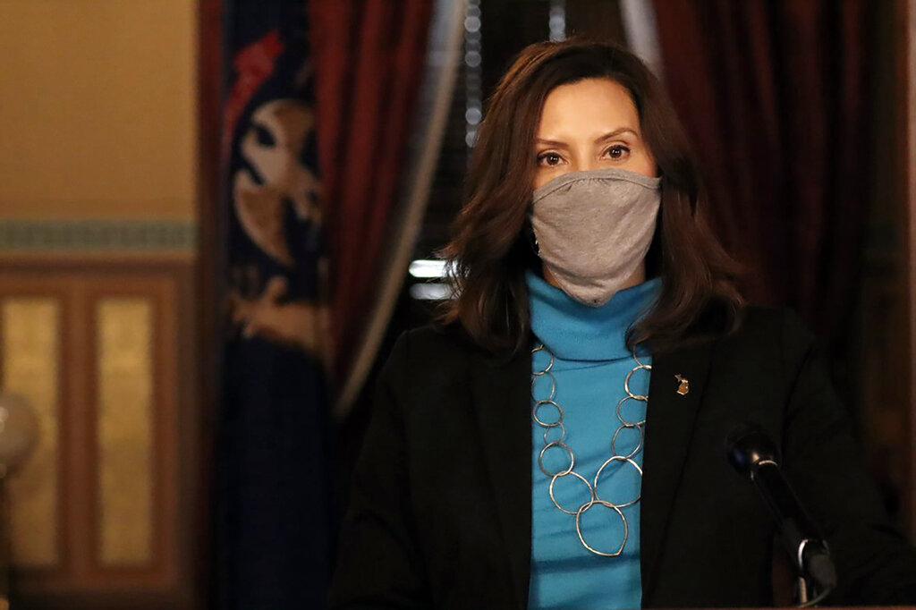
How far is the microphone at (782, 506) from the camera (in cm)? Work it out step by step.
Edges: (744, 430), (822, 601)
Physical size across the line of sight ≈ 17.1 cm
Apparent size = √((822 - 744)² + (601 - 430)²) = 188 px
Focal length ≈ 2450 px
Distance from the camera = focal length · physical size / apparent size = 2450 · 17.1 / 188 = 222.8 cm
